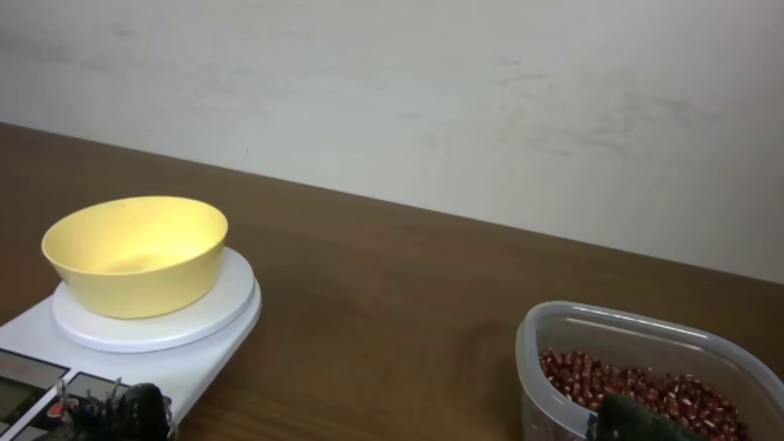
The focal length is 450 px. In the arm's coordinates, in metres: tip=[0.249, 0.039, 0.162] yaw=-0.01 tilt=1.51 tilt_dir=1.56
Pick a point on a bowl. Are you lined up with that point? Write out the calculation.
Bowl: at (132, 250)
Going straight down, the gripper lands: below the image
Error right in the image ≈ -0.200 m
Error up in the image ≈ 0.253 m
Image right, in the arm's axes = (cos(yaw), sin(yaw)) = (cos(-0.01), sin(-0.01)) = (1.000, -0.010)
Image up, in the arm's axes = (-sin(yaw), cos(yaw)) = (0.010, 1.000)
Move = error right × image right + error up × image up = -0.200 × (1.000, -0.010) + 0.253 × (0.010, 1.000) = (-0.197, 0.255) m
New position = tip + move = (0.249, 0.039) + (-0.197, 0.255) = (0.052, 0.294) m
Distance to move = √((-0.197)² + 0.255²) = 0.322 m
Lined up (within 0.02 m)? 0.322 ≥ 0.02, so no
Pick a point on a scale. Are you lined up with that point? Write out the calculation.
Scale: at (59, 343)
Going straight down, the gripper lands: below the image
Error right in the image ≈ -0.207 m
Error up in the image ≈ 0.163 m
Image right, in the arm's axes = (cos(yaw), sin(yaw)) = (cos(-0.01), sin(-0.01)) = (1.000, -0.010)
Image up, in the arm's axes = (-sin(yaw), cos(yaw)) = (0.010, 1.000)
Move = error right × image right + error up × image up = -0.207 × (1.000, -0.010) + 0.163 × (0.010, 1.000) = (-0.205, 0.165) m
New position = tip + move = (0.249, 0.039) + (-0.205, 0.165) = (0.044, 0.204) m
Distance to move = √((-0.205)² + 0.165²) = 0.263 m
Lined up (within 0.02 m)? 0.263 ≥ 0.02, so no
